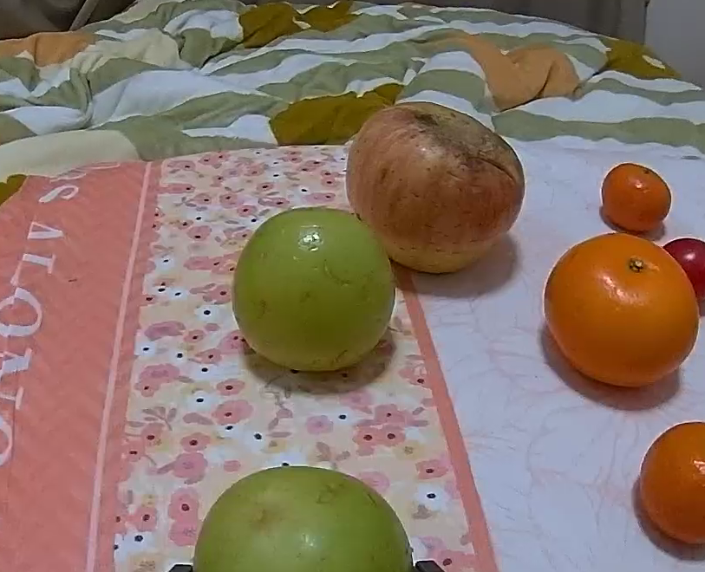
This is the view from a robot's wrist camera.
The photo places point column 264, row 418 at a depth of 20.8 centimetres.
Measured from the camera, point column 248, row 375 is 22.2 centimetres away.
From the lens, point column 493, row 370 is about 22.9 centimetres away.
